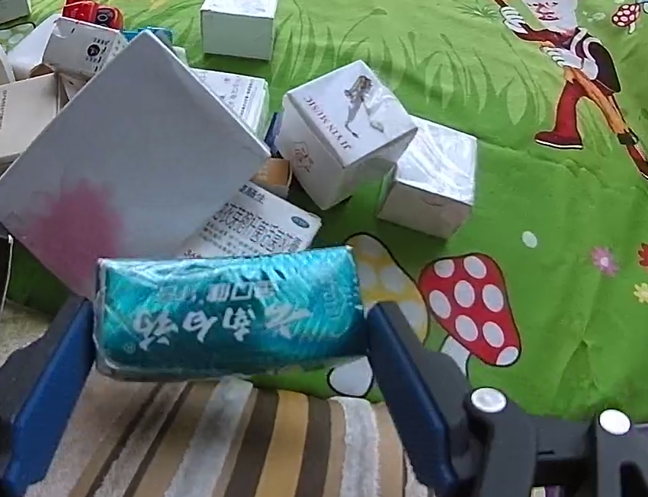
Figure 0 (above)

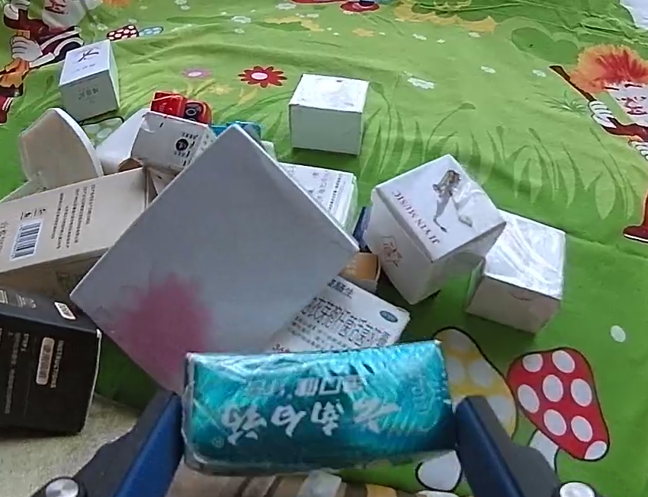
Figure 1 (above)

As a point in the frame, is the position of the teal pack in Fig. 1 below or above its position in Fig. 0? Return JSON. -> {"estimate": "below"}
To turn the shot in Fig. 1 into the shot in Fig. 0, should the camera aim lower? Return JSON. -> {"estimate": "yes"}
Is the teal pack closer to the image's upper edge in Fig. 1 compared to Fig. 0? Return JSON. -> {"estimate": "no"}
